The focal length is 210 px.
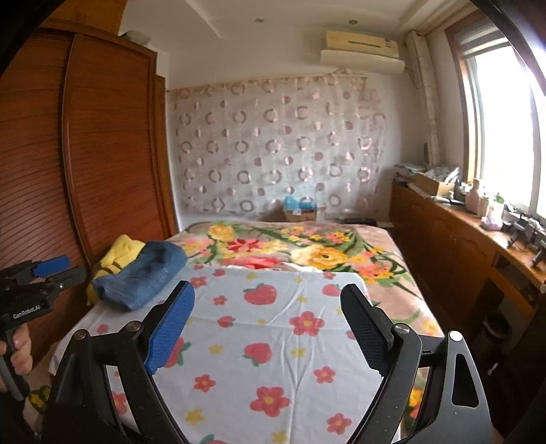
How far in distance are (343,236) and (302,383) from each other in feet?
3.883

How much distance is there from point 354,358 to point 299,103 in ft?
6.842

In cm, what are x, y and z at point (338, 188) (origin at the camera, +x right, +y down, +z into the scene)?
(72.4, -39.3, 203.8)

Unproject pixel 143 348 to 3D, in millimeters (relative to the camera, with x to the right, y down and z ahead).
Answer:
(-51, 50, 64)

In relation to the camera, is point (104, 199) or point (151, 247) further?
point (104, 199)

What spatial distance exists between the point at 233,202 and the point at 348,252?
1.461 meters

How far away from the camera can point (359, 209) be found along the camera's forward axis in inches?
81.36

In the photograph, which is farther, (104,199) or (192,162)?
(192,162)

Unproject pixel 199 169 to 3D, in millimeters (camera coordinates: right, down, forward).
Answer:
(-744, -623, 2179)

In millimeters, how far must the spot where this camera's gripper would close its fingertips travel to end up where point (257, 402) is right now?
241

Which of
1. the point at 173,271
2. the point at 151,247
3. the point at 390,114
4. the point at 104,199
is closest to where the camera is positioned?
the point at 173,271

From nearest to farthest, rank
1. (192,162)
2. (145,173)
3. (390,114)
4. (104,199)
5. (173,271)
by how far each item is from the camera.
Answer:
(173,271) < (104,199) < (145,173) < (390,114) < (192,162)

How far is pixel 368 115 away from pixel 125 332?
2278 mm

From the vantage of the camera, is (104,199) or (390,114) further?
(390,114)

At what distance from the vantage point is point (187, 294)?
110 millimetres

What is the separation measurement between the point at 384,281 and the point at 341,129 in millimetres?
1554

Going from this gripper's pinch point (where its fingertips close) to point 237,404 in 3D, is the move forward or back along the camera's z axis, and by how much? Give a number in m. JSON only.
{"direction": "forward", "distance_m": 0.092}

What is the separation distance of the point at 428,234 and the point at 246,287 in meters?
1.537

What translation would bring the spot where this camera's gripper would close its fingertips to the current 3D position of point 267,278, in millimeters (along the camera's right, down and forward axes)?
(0, 96, 403)

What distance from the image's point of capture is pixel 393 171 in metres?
1.881

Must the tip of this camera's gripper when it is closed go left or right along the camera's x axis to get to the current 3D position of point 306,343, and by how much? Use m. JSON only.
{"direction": "right", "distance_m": 0.070}

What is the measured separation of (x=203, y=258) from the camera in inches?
45.64

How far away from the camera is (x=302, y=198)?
2.165m

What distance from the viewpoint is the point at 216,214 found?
2356 mm

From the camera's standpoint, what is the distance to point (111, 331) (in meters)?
0.323

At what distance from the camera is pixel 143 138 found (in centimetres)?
109.4

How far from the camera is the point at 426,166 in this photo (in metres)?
1.589
